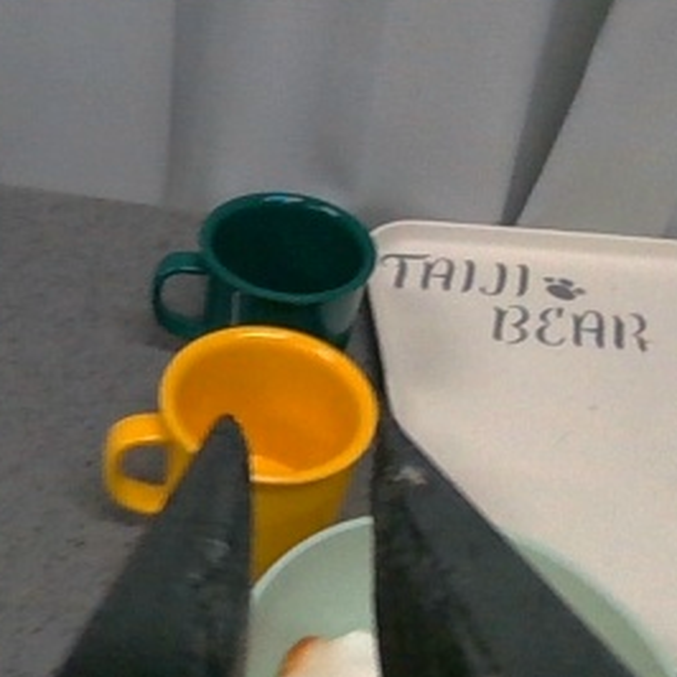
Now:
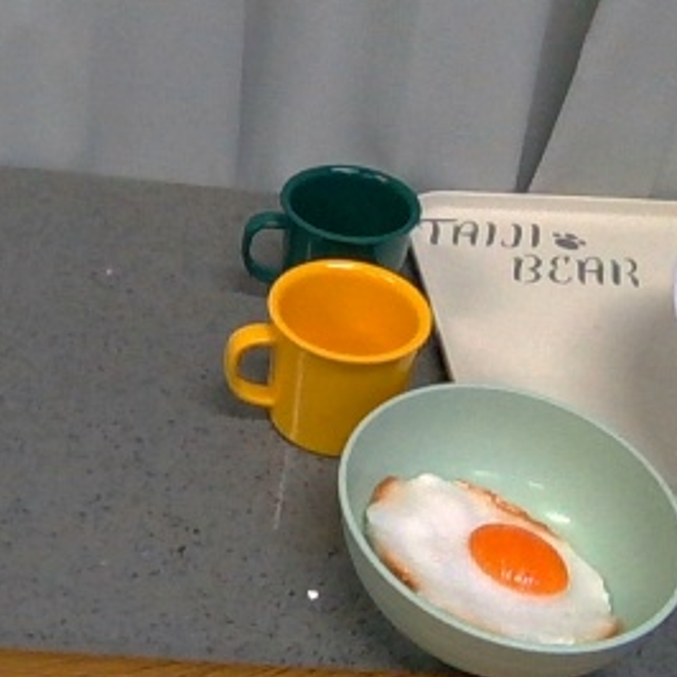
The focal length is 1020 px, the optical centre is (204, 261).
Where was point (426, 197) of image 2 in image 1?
[390, 229]
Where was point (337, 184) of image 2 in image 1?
[271, 222]
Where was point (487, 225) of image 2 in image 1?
[465, 264]
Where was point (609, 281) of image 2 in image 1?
[611, 343]
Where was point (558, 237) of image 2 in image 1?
[551, 284]
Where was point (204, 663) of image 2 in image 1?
out of view
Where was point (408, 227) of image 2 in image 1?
[360, 278]
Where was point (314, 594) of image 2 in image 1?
out of view
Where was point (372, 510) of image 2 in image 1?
out of view
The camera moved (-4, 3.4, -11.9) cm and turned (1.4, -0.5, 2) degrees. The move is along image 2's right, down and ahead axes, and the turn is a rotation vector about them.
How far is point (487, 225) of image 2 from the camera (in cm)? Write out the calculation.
Same point in image 1: (465, 264)
Lens distortion: small
Corrected for the turn = (465, 264) rotated by (-1.4, 0.5, -2) degrees = (475, 280)
Shift in y = 280 - 225 = 55 px
Pixels from centre = 280 - 261 = 19 px
Depth = (focal length × move down - pixels from centre × move ahead) / shift = (1020 × 3.4 - 19 × (-11.9)) / 55 = (3468 - (-226.1)) / 55 = 3694.1 / 55 = 67.2 cm
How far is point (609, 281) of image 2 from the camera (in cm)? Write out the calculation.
Same point in image 1: (611, 343)
Lens distortion: small
Corrected for the turn = (611, 343) rotated by (-1.4, 0.5, -2) degrees = (625, 354)
Shift in y = 354 - 281 = 73 px
Pixels from centre = 354 - 261 = 93 px
Depth = (focal length × move down - pixels from centre × move ahead) / shift = (1020 × 3.4 - 93 × (-11.9)) / 73 = (3468 - (-1106.7)) / 73 = 4574.7 / 73 = 62.7 cm
